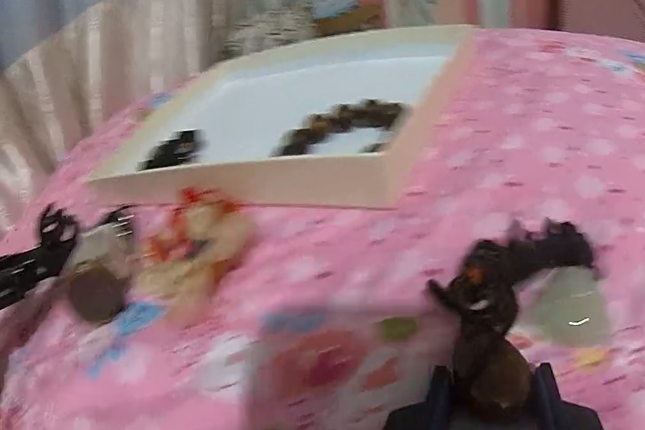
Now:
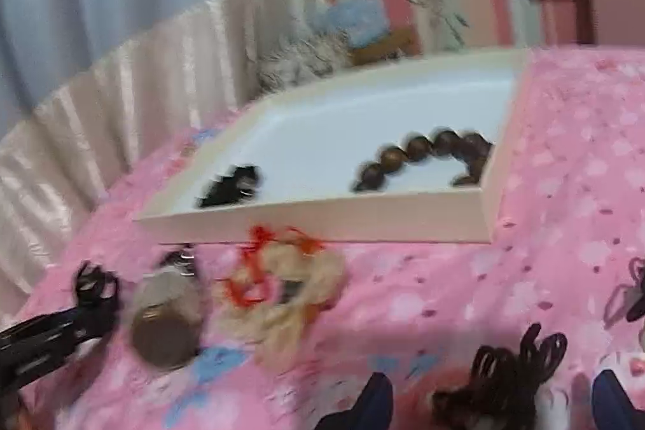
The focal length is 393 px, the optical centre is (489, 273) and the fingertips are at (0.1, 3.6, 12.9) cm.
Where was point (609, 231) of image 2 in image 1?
[511, 203]
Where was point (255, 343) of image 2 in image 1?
[165, 298]
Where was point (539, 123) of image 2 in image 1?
[467, 97]
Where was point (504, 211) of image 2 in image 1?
[413, 180]
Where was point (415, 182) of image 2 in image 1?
[332, 148]
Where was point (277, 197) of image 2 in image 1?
[209, 160]
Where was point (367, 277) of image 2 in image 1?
[274, 239]
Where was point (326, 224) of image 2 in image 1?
[246, 187]
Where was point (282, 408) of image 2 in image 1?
[182, 361]
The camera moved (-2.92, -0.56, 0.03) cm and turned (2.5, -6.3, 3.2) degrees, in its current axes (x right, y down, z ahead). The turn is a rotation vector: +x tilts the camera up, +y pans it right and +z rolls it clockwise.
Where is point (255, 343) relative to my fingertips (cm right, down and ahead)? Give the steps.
Same point in image 1: (165, 298)
Lens distortion: too large to triangulate
Estimated depth ≈ 15.9 cm
Right of the camera ≈ -11.1 cm
Down from the camera ≈ 3.3 cm
Offset = (right, down, depth) - fingertips = (-11.1, 3.3, 15.9) - (0.1, 3.6, 12.9) = (-11.2, -0.3, 3.0) cm
Between the fingers? no
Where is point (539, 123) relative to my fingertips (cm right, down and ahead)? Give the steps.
Same point in image 1: (467, 97)
Lens distortion: too large to triangulate
Estimated depth ≈ 27.3 cm
Right of the camera ≈ 3.6 cm
Down from the camera ≈ -11.1 cm
Offset = (right, down, depth) - fingertips = (3.6, -11.1, 27.3) - (0.1, 3.6, 12.9) = (3.5, -14.7, 14.4) cm
Between the fingers? no
